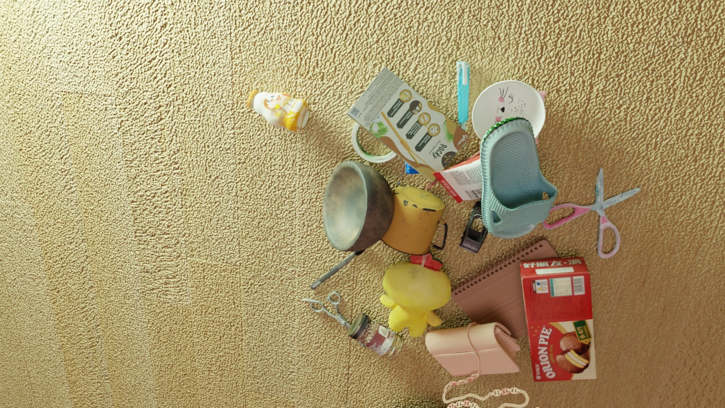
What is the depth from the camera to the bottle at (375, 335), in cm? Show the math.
Edge pixels: (351, 322), (399, 351)
Real size parallel to the image plane ≈ 11.5 cm
Size in pixels = √((399 - 351)² + (351 - 322)²) = 56 px
Focal length ≈ 520 px
Distance = focal length × real size / size in pixels = 520 × 11.5 / 56 = 106.8 cm
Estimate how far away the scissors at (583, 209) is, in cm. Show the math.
Edge pixels: (638, 187), (601, 258)
Real size parallel to the image plane ≈ 14.1 cm
Size in pixels = √((638 - 601)² + (258 - 187)²) = 80 px
Distance = focal length × real size / size in pixels = 520 × 14.1 / 80 = 91.7 cm
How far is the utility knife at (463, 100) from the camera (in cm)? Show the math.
Edge pixels: (463, 61), (463, 129)
Real size parallel to the image plane ≈ 11.6 cm
Size in pixels = 129 - 61 = 68 px
Distance = focal length × real size / size in pixels = 520 × 11.6 / 68 = 88.7 cm
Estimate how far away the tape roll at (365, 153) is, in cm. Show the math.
Edge pixels: (353, 127), (392, 159)
Real size parallel to the image plane ≈ 9.2 cm
Size in pixels = √((392 - 353)² + (159 - 127)²) = 50 px
Distance = focal length × real size / size in pixels = 520 × 9.2 / 50 = 95.7 cm
